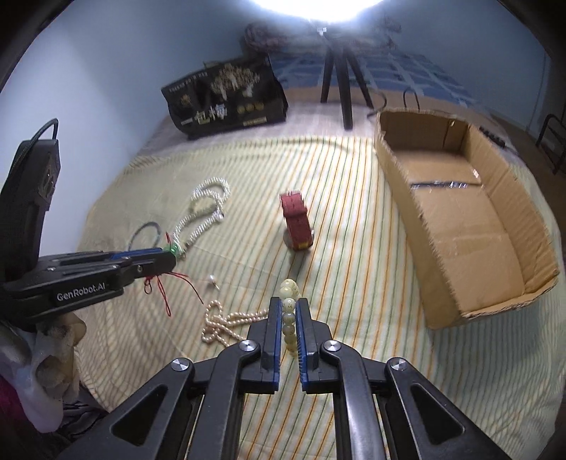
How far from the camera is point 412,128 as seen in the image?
9.34 inches

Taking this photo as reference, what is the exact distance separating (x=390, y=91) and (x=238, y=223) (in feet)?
1.62

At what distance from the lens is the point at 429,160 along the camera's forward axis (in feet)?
0.80

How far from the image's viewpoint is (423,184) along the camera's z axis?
22.6 centimetres

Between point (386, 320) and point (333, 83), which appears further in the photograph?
point (333, 83)

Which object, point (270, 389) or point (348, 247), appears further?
point (348, 247)

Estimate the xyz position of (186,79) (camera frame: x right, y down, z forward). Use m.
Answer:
(-0.191, -0.324, 0.300)

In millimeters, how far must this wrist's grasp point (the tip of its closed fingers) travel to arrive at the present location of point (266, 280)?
87

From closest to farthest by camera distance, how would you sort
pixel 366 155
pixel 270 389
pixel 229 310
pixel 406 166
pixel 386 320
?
pixel 270 389 → pixel 386 320 → pixel 229 310 → pixel 406 166 → pixel 366 155

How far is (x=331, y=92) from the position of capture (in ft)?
1.38

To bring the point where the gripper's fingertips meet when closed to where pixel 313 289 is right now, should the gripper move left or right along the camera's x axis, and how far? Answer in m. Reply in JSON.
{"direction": "right", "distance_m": 0.026}

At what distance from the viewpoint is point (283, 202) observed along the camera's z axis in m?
0.19

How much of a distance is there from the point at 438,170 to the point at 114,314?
499 millimetres

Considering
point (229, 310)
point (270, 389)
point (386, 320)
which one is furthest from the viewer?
point (229, 310)

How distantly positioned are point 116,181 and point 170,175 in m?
0.22

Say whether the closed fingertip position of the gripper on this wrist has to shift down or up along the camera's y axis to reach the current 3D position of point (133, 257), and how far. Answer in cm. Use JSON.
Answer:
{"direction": "up", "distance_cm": 2.8}

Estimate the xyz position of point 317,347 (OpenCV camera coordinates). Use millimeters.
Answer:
(13, 41, 81)

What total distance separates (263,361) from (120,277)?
9.5 cm

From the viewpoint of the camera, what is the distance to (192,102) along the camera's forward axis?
0.34 metres

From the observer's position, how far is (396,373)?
0.06 metres

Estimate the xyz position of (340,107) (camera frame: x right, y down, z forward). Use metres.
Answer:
(0.113, -0.282, 0.370)

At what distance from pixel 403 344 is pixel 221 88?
0.47 meters

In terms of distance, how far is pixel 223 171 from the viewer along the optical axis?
321 mm

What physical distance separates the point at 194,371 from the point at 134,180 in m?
0.48

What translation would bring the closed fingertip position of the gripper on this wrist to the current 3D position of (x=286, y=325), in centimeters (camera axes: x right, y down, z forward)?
(0.0, 1.1, -0.5)

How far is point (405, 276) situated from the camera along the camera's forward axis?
0.606 feet

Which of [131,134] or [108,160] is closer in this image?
[108,160]
